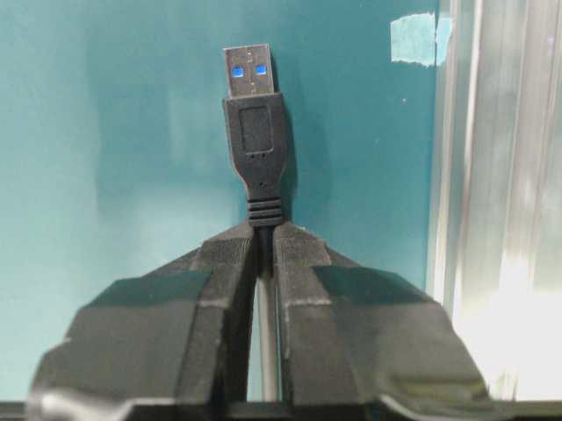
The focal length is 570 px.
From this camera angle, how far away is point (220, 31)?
0.453 feet

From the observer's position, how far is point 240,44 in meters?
0.140

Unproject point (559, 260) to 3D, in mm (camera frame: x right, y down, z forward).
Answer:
(68, 10, 138)

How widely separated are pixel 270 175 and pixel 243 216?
14 millimetres

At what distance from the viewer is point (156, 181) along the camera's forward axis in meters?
0.153

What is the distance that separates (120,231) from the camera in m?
0.158

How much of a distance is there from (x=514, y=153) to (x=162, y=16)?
88 millimetres

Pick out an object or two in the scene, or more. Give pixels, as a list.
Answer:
- cable [263,189]

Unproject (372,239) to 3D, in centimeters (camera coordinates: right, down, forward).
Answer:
(2.7, 0.6, 16.3)

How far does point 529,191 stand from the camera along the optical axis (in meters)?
0.132

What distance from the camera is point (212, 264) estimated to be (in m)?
0.107

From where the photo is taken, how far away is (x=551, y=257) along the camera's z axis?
138mm

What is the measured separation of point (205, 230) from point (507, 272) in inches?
3.12

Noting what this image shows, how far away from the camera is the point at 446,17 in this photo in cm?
13.5

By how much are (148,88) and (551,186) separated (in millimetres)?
99
